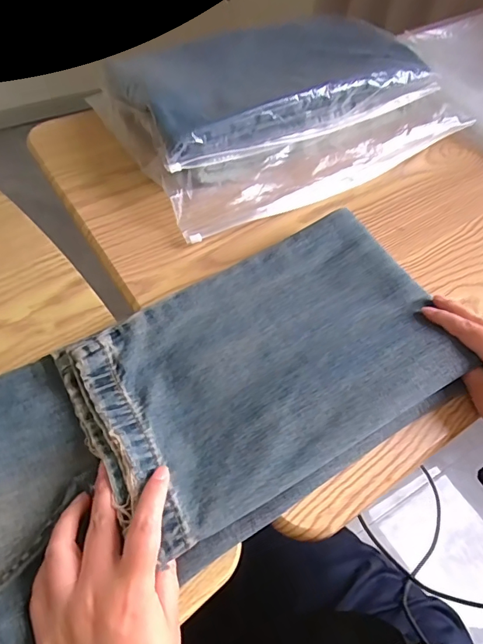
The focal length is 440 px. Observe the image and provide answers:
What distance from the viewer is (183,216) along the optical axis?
471mm

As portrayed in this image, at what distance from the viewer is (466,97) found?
25.30 inches

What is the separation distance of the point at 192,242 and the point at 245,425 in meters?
0.215

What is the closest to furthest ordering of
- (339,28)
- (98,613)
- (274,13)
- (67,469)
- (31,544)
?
(98,613)
(31,544)
(67,469)
(339,28)
(274,13)

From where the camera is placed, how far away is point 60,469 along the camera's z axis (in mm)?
331

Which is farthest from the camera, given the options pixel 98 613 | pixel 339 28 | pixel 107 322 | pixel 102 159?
pixel 339 28

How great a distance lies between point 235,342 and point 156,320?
0.074 m

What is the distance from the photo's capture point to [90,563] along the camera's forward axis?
10.51 inches

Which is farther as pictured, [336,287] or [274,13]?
[274,13]

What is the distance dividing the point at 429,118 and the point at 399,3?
882mm

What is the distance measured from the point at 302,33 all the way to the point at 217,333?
495 mm

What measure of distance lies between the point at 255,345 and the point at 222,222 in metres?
0.154

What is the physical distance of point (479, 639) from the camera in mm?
923

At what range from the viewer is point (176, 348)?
15.38 inches

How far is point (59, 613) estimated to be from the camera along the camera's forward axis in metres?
0.257

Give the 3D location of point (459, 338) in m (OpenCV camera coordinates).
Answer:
(0.187, 0.014, 0.376)

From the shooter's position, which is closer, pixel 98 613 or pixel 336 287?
pixel 98 613

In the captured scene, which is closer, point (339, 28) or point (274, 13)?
point (339, 28)

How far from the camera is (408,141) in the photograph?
0.559 meters

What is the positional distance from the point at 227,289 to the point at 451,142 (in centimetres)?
42.7

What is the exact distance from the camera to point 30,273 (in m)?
0.446

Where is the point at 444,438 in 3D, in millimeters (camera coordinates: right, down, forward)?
(170, 98, 367)

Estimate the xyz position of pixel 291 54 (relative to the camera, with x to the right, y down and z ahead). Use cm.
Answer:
(6.6, -35.1, 58.2)
